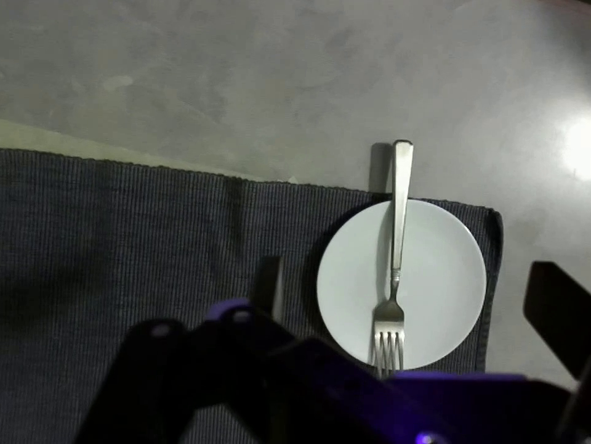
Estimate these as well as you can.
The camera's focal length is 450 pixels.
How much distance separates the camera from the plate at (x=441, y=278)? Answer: 36.8 cm.
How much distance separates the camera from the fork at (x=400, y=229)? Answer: 36.2 cm.
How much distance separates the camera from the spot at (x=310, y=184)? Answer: 37.5 cm.
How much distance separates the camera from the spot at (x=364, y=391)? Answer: 8.2 cm.
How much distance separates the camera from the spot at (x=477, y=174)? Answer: 37.8 cm.
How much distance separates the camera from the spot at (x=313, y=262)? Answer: 38.0 cm.
